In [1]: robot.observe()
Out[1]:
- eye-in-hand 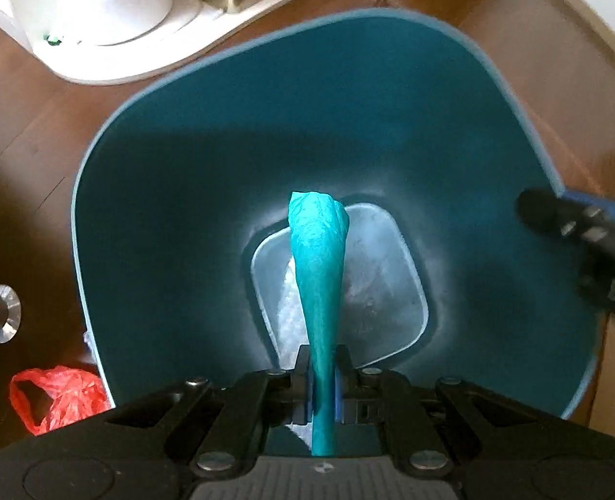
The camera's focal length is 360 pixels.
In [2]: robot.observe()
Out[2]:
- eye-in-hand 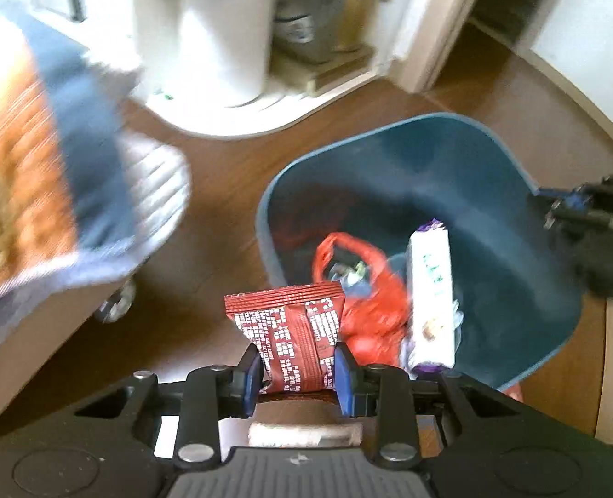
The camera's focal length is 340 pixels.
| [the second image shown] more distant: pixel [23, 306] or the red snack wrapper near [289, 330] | pixel [23, 306] |
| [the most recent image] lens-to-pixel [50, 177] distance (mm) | 182 |
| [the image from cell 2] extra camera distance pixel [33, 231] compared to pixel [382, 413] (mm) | 113 |
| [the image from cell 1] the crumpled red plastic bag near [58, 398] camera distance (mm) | 322 |
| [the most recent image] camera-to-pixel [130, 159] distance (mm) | 244 |
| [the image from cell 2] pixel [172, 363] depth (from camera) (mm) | 458 |
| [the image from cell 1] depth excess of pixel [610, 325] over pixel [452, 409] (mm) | 415 |
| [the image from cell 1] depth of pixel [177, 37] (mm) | 451 |
